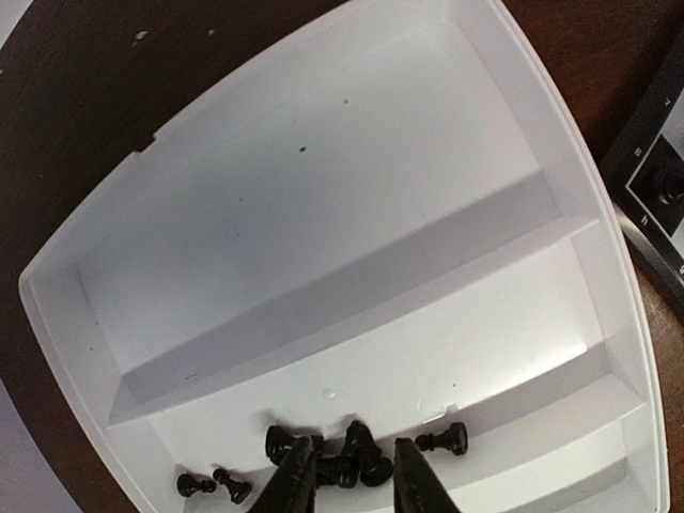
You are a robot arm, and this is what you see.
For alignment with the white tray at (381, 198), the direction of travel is right.
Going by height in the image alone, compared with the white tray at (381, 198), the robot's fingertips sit lower.
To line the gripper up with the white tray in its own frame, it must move 5 centimetres up.
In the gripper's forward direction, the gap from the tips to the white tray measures 8 centimetres.
